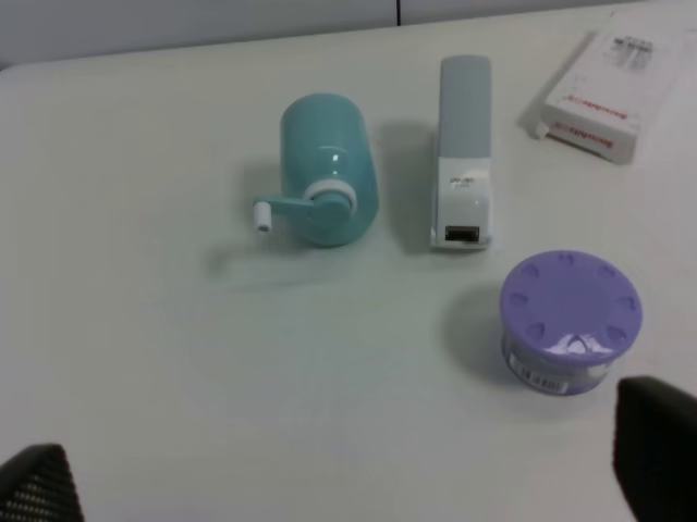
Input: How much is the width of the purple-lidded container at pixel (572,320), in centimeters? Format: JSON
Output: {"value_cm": 7.4}
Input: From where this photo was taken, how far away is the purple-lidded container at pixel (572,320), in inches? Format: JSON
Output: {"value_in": 14.5}
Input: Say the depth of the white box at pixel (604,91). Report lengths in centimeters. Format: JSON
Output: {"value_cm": 52.4}
